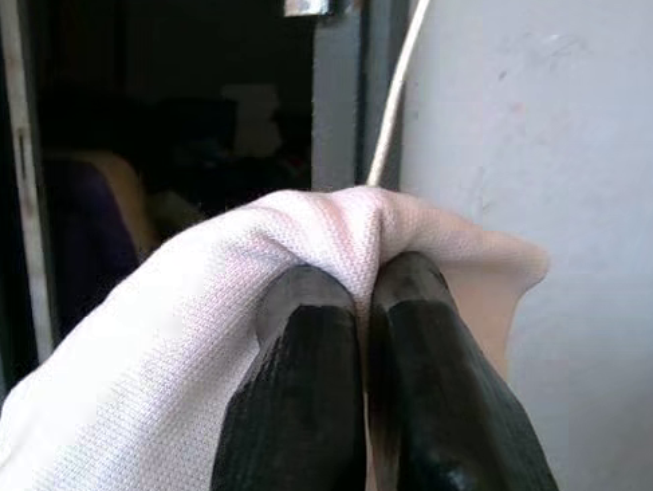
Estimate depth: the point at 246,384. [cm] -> 6.6 cm
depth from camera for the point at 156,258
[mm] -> 97 mm
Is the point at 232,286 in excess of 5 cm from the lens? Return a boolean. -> True
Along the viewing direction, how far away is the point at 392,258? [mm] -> 92 mm
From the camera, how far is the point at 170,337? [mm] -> 87 mm
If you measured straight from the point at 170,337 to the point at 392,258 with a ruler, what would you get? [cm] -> 3.8 cm
